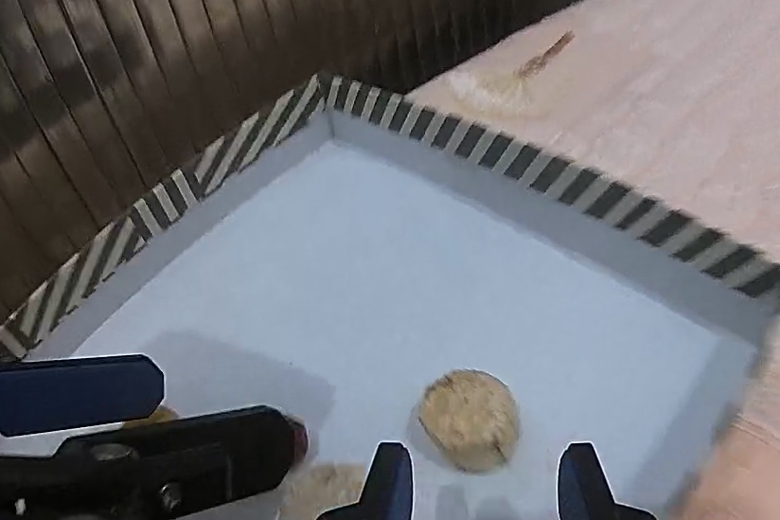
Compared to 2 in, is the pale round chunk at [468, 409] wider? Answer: No.
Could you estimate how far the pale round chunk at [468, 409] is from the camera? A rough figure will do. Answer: Roughly 6 in.
